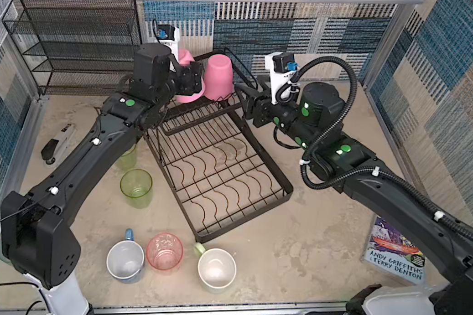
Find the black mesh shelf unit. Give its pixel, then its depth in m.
(39, 22), 1.049 m
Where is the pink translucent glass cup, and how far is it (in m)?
(164, 250), 0.862 m
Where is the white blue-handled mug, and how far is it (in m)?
(125, 258), 0.829 m
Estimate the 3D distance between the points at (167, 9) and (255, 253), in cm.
72.9
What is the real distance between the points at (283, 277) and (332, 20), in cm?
77.1
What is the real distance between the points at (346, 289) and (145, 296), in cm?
47.5
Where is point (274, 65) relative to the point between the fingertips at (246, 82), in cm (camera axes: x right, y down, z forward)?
3.1, -1.8, -11.4
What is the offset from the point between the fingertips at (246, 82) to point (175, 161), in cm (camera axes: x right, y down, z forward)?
-16.4, 20.2, 27.2
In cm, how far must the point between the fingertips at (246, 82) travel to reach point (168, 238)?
38.7
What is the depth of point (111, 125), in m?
0.555
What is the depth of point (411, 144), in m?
1.036
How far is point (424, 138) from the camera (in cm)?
98.7
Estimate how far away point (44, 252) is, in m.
0.453
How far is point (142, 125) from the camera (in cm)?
58.7
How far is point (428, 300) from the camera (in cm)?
49.8
